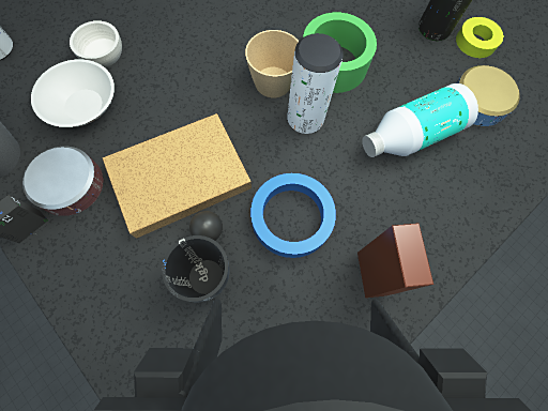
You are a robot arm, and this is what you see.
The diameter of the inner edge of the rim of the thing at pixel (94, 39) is 0.061 m.
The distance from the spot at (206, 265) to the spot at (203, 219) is 0.061 m.
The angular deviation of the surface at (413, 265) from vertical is 90 deg.
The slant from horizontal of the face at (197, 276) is 0 deg.
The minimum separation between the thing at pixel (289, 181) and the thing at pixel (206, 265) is 0.049 m.
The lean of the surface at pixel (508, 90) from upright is 90 deg.
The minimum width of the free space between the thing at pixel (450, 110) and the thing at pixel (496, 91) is 0.015 m.
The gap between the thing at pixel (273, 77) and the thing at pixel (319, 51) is 0.013 m.
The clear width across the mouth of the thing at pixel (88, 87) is 0.101 m.
